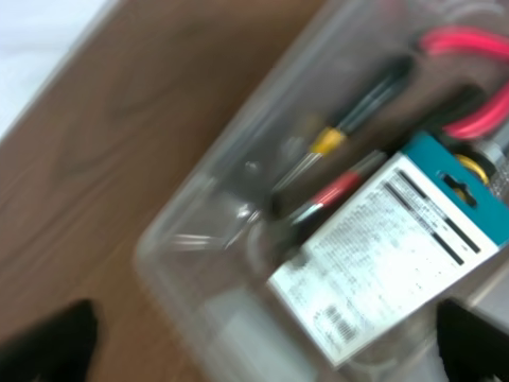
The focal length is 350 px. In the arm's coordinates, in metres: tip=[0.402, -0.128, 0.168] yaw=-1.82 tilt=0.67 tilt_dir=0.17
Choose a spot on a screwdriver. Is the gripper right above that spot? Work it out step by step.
Screwdriver: pixel (391, 81)
Where the gripper would land: (339, 272)
Offset right in the image ~ 0.039 m
Offset up in the image ~ 0.145 m
Image right, in the arm's axes = (cos(yaw), sin(yaw)) = (cos(-1.82), sin(-1.82)) = (-0.247, -0.969)
Image up, in the arm's axes = (-sin(yaw), cos(yaw)) = (0.969, -0.247)
Move = offset right * image right + offset up * image up = 0.039 * (-0.247, -0.969) + 0.145 * (0.969, -0.247) = (0.131, -0.074) m
Goal = tip + move = (0.402, -0.128) + (0.131, -0.074) = (0.533, -0.202) m
Distance to move = sqrt(0.131**2 + (-0.074)**2) = 0.150 m
Lined up (within 0.02 m)? 0.150 >= 0.02, so no
